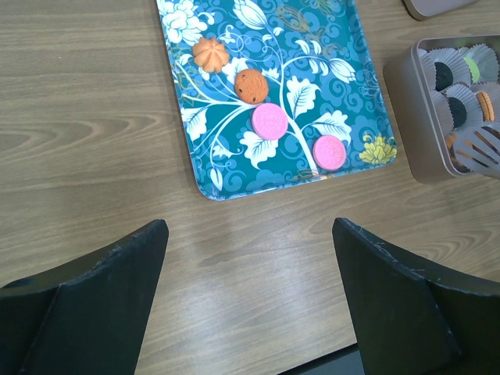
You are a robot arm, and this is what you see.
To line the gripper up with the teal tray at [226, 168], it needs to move 26 millimetres left.
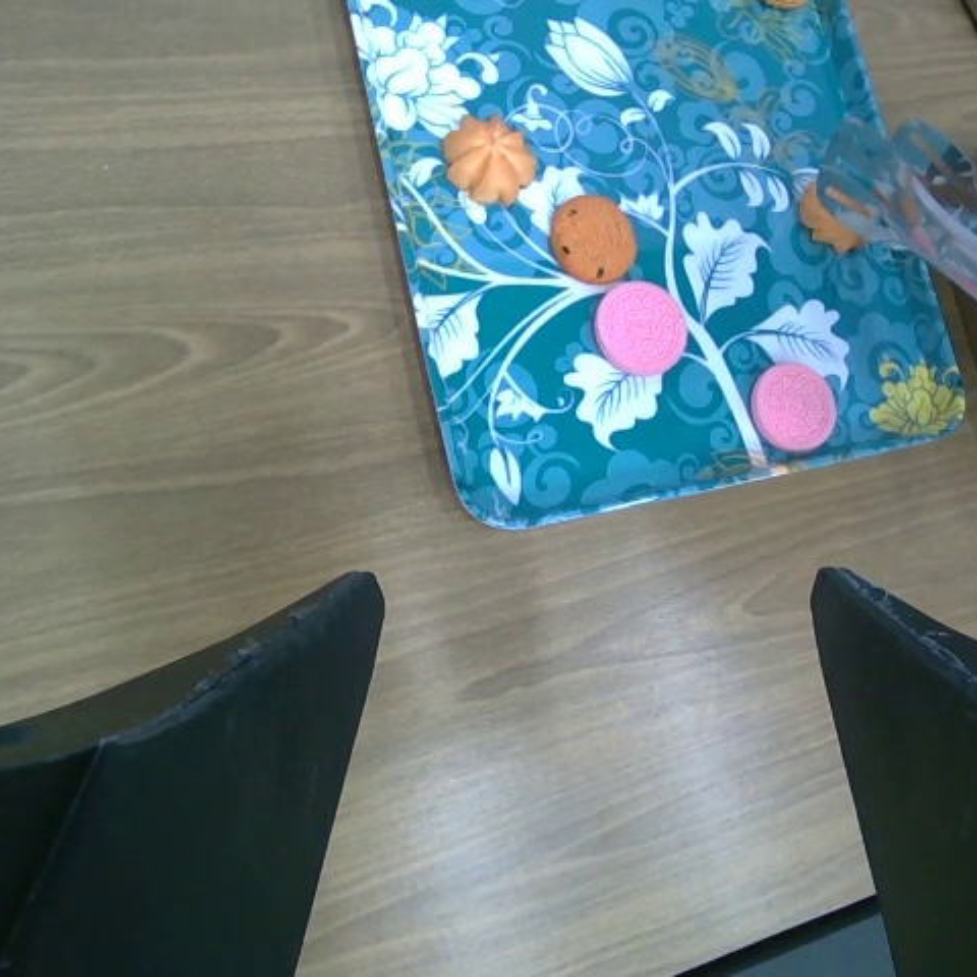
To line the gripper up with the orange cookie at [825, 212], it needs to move 116 millimetres right.
